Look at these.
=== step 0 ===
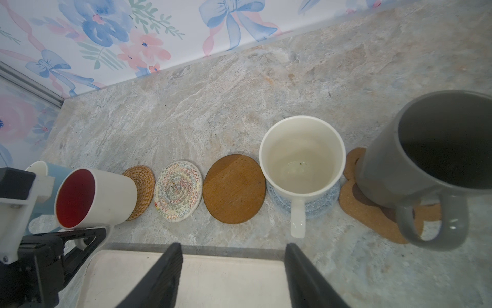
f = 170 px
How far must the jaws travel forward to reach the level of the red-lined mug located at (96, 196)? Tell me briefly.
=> Estimated 13.6cm.
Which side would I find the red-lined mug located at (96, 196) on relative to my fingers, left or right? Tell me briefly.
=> Left, judging by the image.
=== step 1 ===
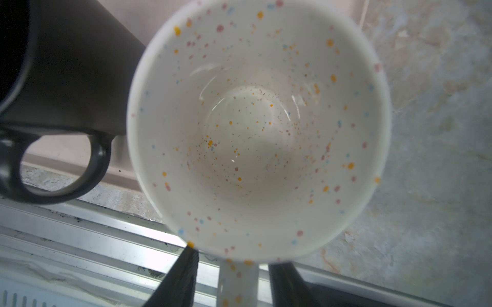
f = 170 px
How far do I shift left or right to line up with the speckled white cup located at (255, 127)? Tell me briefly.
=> Something like 2.2cm right.
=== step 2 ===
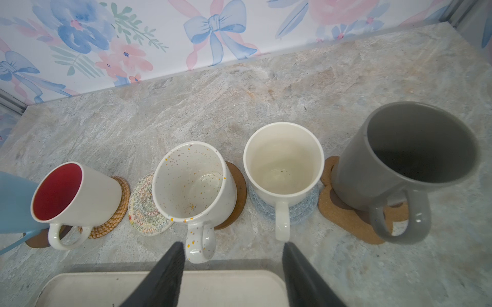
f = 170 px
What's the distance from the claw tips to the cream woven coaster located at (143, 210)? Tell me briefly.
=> Approximately 26.1cm.
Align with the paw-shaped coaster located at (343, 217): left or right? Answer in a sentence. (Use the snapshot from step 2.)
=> For the paw-shaped coaster located at (343, 217), it's right.
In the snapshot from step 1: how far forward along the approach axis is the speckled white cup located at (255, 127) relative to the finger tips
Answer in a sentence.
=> That'd be 8.0cm.
